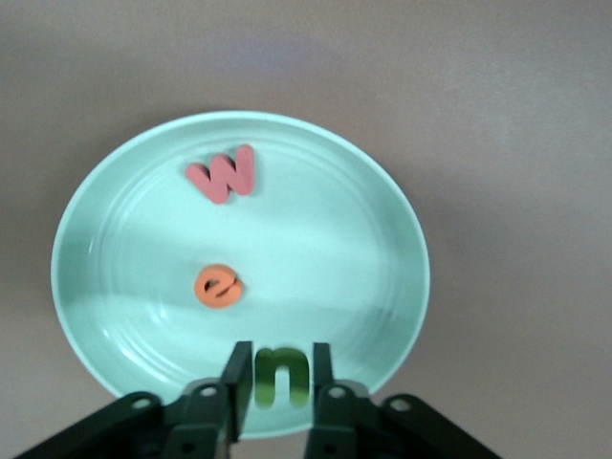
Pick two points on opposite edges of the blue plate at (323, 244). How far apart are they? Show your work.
Physical size ≈ 18.8 cm
Edges: (51, 264), (425, 245)
Size in the image = sqrt((425 - 51)^2 + (264 - 245)^2) = 374 px
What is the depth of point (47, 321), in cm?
22.0
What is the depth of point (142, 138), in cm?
16.3
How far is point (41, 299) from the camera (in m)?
0.215
